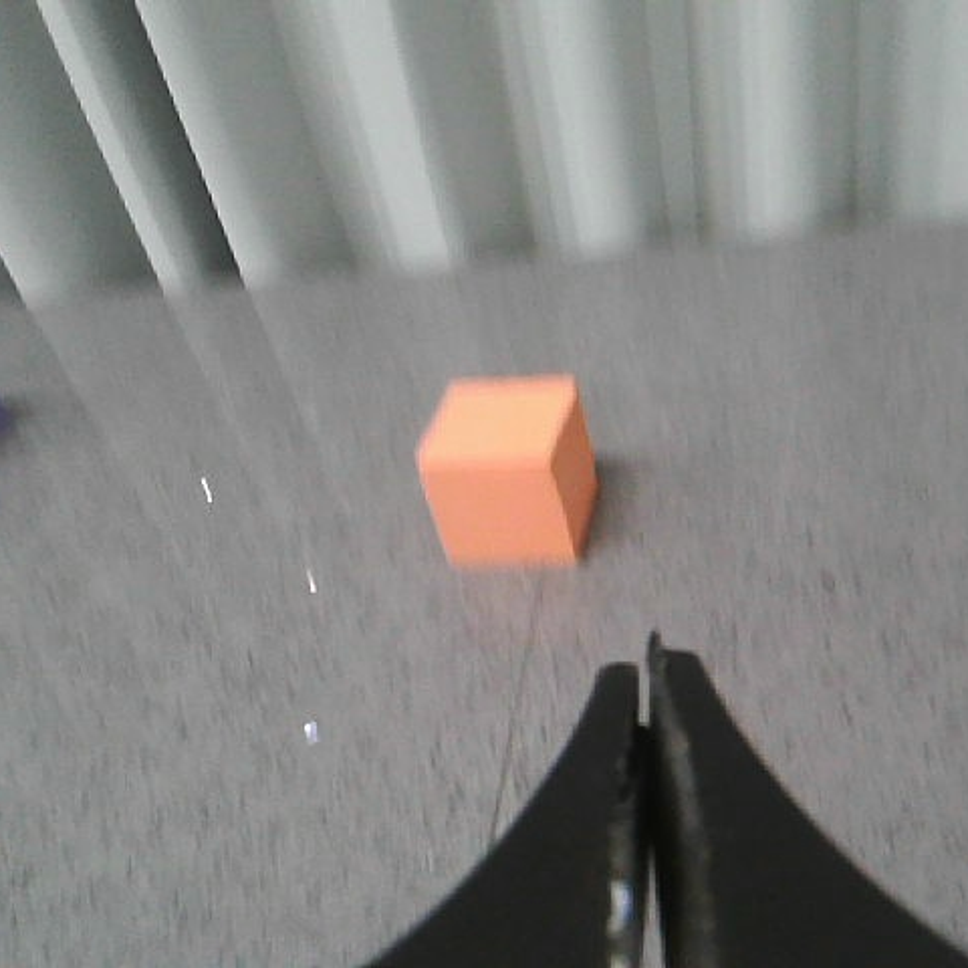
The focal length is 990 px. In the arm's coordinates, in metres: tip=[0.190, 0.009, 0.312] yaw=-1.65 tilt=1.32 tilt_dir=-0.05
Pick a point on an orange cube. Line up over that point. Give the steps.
Orange cube: at (509, 470)
Going straight down, the gripper lands: below the image
Offset right in the image ≈ -0.074 m
Offset up in the image ≈ 0.260 m
Image right, in the arm's axes = (cos(yaw), sin(yaw)) = (cos(-1.65), sin(-1.65)) = (-0.079, -0.997)
Image up, in the arm's axes = (-sin(yaw), cos(yaw)) = (0.997, -0.079)
Move = offset right · image right + offset up · image up = -0.074 · (-0.079, -0.997) + 0.260 · (0.997, -0.079) = (0.265, 0.053) m
Target = tip + move = (0.190, 0.009) + (0.265, 0.053) = (0.455, 0.062) m
Distance to move = √(0.265² + 0.053²) = 0.270 m
Lined up before the move (within 0.02 m)? 0.270 ≥ 0.02, so no
